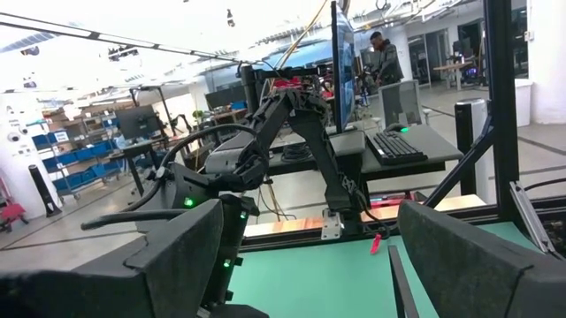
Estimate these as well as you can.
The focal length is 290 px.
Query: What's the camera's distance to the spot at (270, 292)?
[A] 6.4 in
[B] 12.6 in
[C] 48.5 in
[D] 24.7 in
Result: [D]
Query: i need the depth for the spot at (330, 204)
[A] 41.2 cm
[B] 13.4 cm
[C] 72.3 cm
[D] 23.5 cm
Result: [C]
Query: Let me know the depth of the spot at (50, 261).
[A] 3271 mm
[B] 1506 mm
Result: [A]
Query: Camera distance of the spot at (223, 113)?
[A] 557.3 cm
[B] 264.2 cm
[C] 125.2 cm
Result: [A]
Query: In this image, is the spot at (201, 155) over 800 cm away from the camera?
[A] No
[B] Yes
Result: [A]
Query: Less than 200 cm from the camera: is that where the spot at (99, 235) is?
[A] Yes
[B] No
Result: [B]
